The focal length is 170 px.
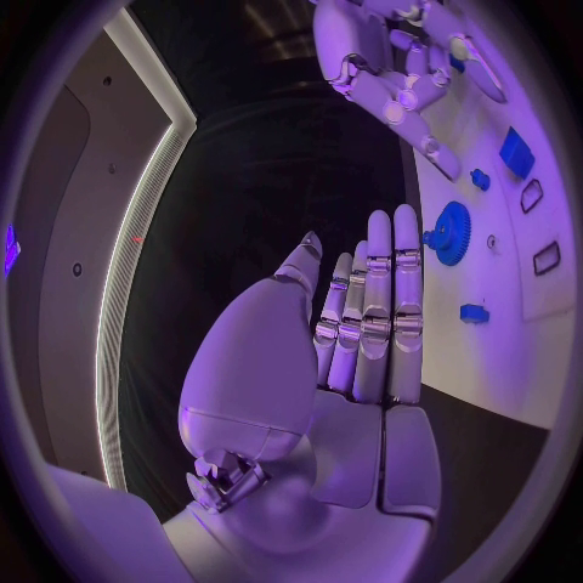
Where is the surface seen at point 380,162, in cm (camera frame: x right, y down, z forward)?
(39.0, -47.4, 59.5)

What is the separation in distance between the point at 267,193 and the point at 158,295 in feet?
2.52

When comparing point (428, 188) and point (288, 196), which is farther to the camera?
point (288, 196)

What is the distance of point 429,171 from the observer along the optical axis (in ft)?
0.60

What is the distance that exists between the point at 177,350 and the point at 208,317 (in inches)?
9.69

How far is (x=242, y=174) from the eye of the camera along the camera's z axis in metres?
0.74

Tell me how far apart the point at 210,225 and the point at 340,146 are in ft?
2.32

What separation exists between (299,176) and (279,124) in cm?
36.3

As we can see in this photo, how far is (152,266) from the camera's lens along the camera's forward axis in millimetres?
824

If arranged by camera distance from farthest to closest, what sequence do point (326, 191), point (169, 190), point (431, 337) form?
point (169, 190) → point (326, 191) → point (431, 337)

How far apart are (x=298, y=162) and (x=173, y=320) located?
885 mm

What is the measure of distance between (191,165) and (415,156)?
124.0cm

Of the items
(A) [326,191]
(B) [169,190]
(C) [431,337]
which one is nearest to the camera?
(C) [431,337]

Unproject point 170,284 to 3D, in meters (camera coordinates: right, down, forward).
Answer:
(-0.674, -0.038, 0.757)

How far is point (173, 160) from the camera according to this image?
0.97 metres

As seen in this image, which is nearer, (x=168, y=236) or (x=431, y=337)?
(x=431, y=337)

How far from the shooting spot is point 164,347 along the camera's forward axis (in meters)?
0.71

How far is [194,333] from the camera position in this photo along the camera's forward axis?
674 millimetres

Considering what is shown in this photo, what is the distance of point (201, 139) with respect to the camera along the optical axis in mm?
903

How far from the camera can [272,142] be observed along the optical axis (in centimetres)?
73.3

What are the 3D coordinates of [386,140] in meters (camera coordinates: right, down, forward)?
(0.453, -0.600, 0.599)

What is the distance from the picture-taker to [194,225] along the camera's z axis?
0.77 m

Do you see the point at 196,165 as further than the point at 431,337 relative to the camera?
Yes
